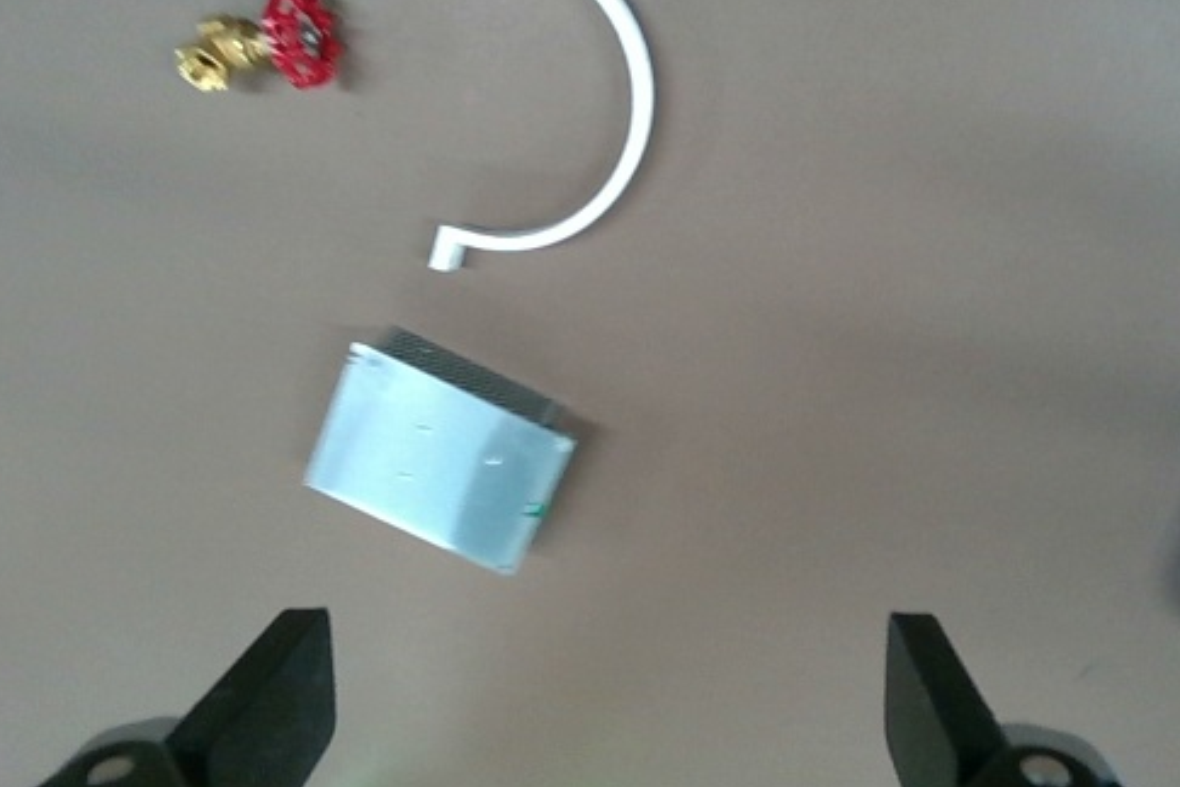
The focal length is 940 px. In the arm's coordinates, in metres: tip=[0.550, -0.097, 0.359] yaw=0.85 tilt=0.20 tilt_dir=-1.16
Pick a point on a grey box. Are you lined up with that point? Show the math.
Grey box: pixel (440, 472)
Going straight down, the gripper lands at: (706, 241)
Offset right in the picture ~ -0.150 m
Offset up in the picture ~ -0.126 m
Picture right, in the arm's axes = (cos(yaw), sin(yaw)) = (cos(0.85), sin(0.85)) = (0.660, 0.751)
Picture up, in the arm's axes = (-sin(yaw), cos(yaw)) = (-0.751, 0.660)
Move = offset right * picture right + offset up * picture up = -0.150 * (0.660, 0.751) + (-0.126) * (-0.751, 0.660) = (-0.004, -0.196) m
Goal = tip + move = (0.550, -0.097) + (-0.004, -0.196) = (0.546, -0.293) m
Distance to move = sqrt((-0.004)**2 + (-0.196)**2) = 0.196 m
Lined up (within 0.02 m)? 0.196 >= 0.02, so no
